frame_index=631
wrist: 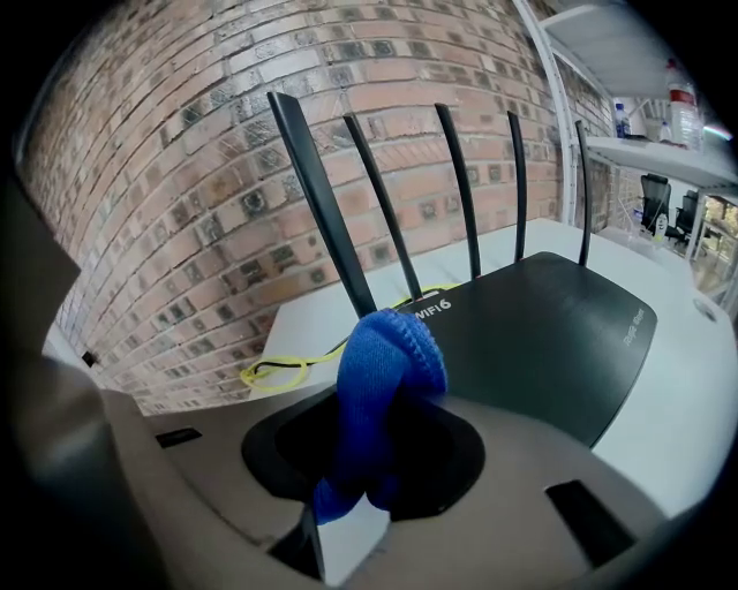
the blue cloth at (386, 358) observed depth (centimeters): 8.7
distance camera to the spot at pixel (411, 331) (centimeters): 9.4
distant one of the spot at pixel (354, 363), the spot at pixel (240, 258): spot at pixel (240, 258)
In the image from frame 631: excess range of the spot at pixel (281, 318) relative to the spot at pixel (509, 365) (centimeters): 22.9
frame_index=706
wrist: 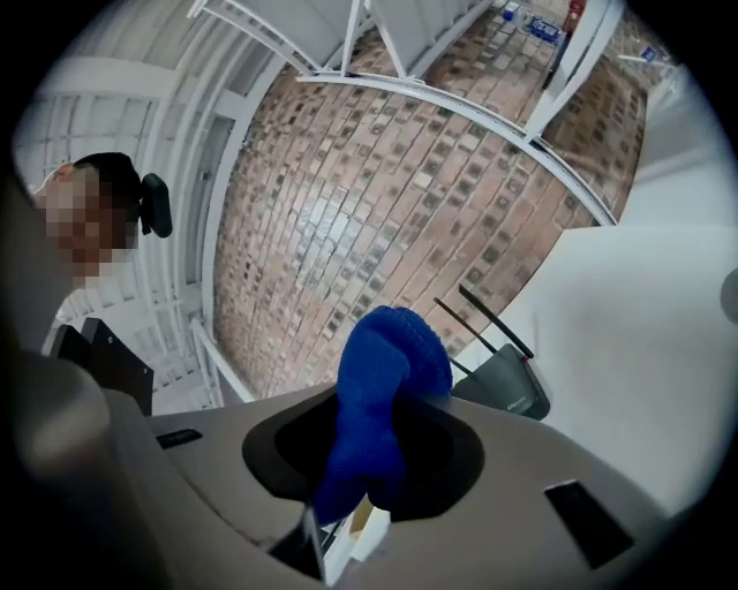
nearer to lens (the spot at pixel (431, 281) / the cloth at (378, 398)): cloth at (378, 398)
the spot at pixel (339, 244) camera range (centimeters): 66.6
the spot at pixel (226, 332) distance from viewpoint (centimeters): 136.5
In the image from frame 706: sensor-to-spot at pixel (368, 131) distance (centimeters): 50.5
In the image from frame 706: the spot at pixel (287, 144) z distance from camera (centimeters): 64.4
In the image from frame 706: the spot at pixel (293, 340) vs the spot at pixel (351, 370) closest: spot at pixel (351, 370)
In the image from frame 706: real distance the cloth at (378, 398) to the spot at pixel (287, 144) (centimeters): 104.5
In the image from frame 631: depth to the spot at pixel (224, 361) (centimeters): 42.4
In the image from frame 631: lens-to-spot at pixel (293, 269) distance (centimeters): 35.0
